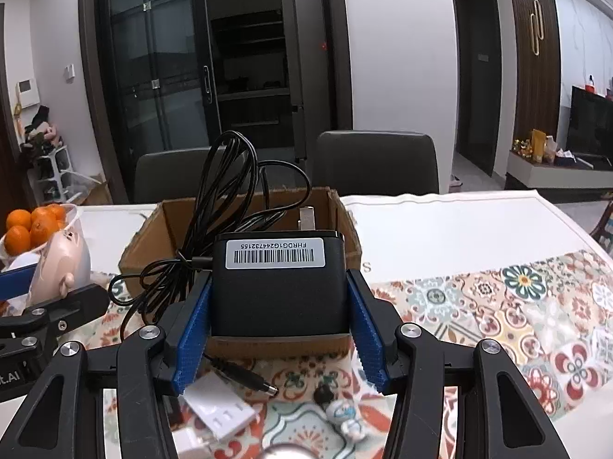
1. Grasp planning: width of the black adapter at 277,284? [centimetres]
I'd estimate 4.9 cm.
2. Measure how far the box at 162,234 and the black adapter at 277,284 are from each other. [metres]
Approximately 0.300 m.
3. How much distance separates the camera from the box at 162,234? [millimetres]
About 356 mm.
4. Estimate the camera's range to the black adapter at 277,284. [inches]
It's 3.9 in away.
